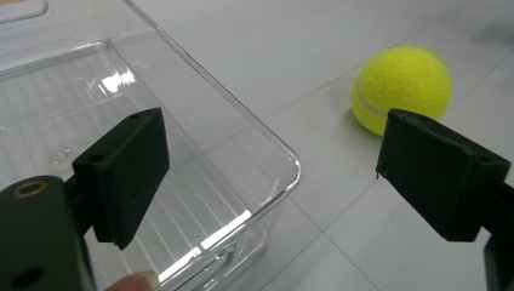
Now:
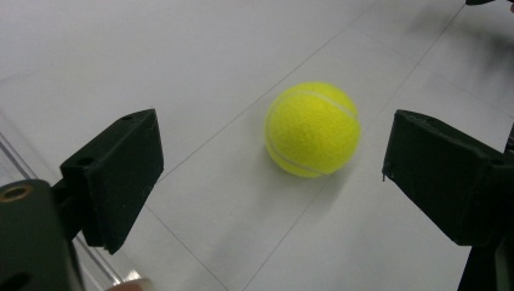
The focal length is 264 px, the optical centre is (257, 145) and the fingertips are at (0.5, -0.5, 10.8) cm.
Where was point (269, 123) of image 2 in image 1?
[361, 79]
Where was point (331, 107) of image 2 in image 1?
[428, 61]
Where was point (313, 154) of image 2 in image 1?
[407, 103]
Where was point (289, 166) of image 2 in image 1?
[378, 120]
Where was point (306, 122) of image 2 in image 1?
[403, 72]
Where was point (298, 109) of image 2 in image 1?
[395, 62]
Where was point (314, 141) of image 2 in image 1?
[410, 89]
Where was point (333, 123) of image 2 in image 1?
[430, 75]
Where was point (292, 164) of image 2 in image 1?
[383, 115]
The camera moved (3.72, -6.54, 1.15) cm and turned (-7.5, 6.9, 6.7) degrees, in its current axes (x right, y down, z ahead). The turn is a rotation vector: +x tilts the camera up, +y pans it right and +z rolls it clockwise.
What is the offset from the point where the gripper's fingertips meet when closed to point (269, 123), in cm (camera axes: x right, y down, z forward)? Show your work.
Same point in image 1: (361, 79)
Lens distortion: small
Without the rotation = (361, 79) rotated by (7.5, -6.9, -6.7) degrees = (319, 34)
Parallax in y = 34 - 123 = -89 px
Pixels from centre = 34 - 145 = -111 px
Depth = (focal length · move down - pixels from centre · move ahead) / parallax = (264 · (-6.54) - (-111) · 1.15) / (-89) = (-1726.56 - (-127.65)) / (-89) = -1598.91 / (-89) = 18.0 cm
Right of the camera = (x - centre x) · depth / focal length = (269 - 257) · 18.0 / 264 = 0.8 cm
Down from the camera = (y - centre y) · depth / focal length = (123 - 145) · 18.0 / 264 = -1.5 cm
From the fingertips = (right, down, depth) - fingertips = (0.8, -1.5, 18.0) - (0.5, -0.5, 10.8) = (0.3, -1.0, 7.2) cm
Between the fingers? no
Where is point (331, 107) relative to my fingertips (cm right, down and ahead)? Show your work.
Same point in image 1: (428, 61)
Lens distortion: small
Without the rotation = (428, 61) rotated by (7.5, -6.9, -6.7) degrees = (381, 10)
Parallax in y = 10 - 107 = -97 px
Pixels from centre = 10 - 145 = -135 px
Depth = (focal length · move down - pixels from centre · move ahead) / parallax = (264 · (-6.54) - (-135) · 1.15) / (-97) = (-1726.56 - (-155.25)) / (-97) = -1571.31 / (-97) = 16.2 cm
Right of the camera = (x - centre x) · depth / focal length = (331 - 257) · 16.2 / 264 = 4.5 cm
Down from the camera = (y - centre y) · depth / focal length = (107 - 145) · 16.2 / 264 = -2.3 cm
From the fingertips = (right, down, depth) - fingertips = (4.5, -2.3, 16.2) - (0.5, -0.5, 10.8) = (4.0, -1.8, 5.4) cm
Between the fingers? no
